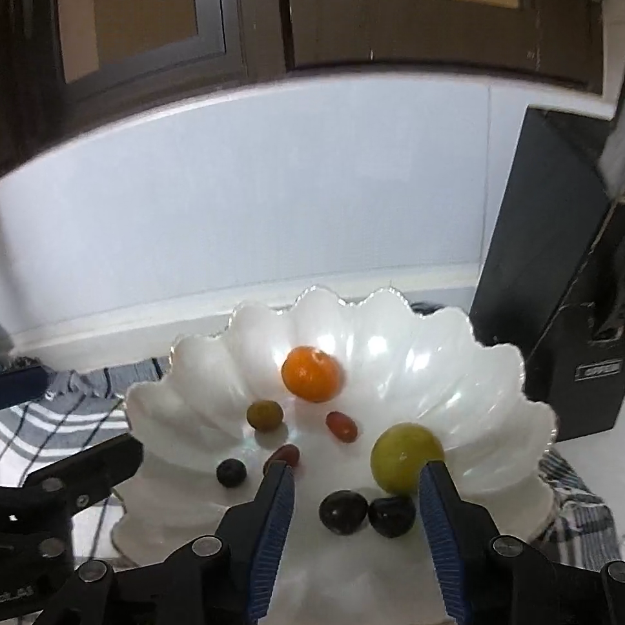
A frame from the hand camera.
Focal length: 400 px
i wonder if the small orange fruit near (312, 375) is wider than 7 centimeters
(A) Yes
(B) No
B
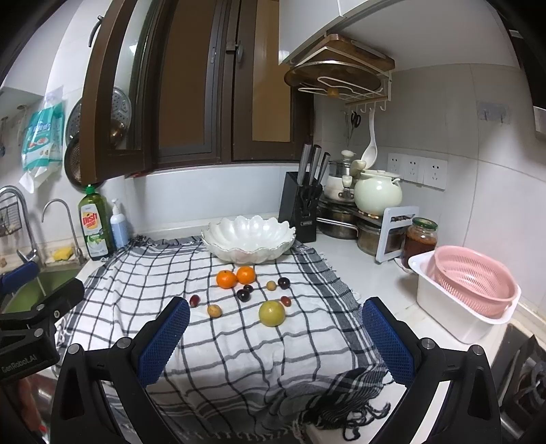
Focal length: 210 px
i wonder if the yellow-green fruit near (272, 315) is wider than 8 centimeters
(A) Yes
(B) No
B
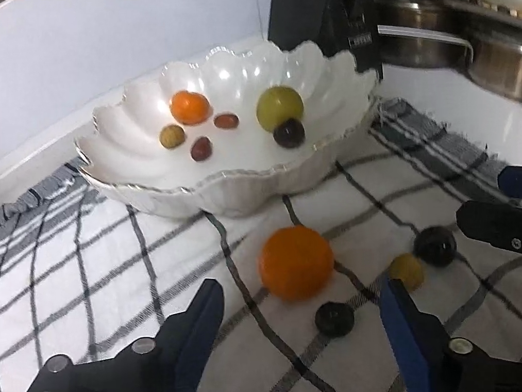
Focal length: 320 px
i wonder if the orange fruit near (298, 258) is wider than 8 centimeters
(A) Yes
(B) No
B
